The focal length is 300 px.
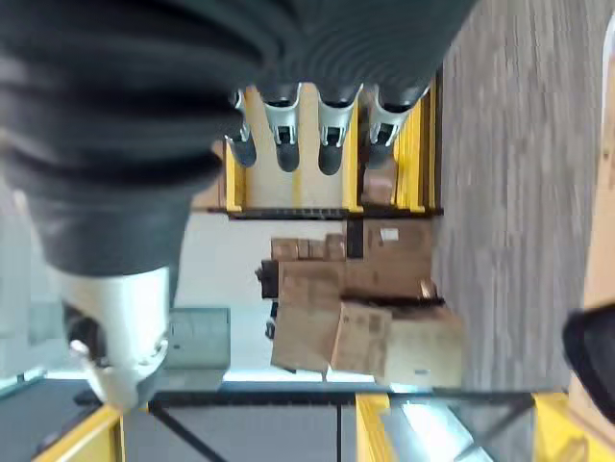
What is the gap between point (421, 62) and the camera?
0.084m

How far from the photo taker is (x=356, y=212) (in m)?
1.676

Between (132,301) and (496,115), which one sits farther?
(496,115)

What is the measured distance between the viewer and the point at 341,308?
4.636 feet

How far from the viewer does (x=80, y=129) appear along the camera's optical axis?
6.3 centimetres

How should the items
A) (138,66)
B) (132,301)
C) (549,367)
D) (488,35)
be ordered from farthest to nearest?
(488,35) → (549,367) → (132,301) → (138,66)

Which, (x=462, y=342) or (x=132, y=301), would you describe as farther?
(x=462, y=342)

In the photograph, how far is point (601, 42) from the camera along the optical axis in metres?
0.747

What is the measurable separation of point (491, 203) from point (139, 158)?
147.3cm

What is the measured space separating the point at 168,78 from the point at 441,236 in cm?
188.2

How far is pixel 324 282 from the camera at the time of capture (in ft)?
5.603

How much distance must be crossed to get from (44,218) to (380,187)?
1.690 m

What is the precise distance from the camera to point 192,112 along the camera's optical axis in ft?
0.234

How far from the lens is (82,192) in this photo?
7.0cm

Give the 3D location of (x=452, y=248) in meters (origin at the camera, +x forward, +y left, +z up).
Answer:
(1.600, -0.851, -0.021)

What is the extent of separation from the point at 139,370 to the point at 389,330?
1396 mm

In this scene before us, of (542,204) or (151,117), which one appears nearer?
(151,117)

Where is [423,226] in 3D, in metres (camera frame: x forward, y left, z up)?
(1.740, -0.759, 0.105)

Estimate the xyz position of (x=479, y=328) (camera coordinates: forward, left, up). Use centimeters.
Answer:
(131.8, -82.3, -36.7)

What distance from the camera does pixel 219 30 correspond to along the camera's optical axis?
0.200 ft

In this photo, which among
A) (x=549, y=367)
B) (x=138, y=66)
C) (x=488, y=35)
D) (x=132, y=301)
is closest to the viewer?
(x=138, y=66)

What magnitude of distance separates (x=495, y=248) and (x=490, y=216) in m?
0.139

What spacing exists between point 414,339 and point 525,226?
0.638 metres
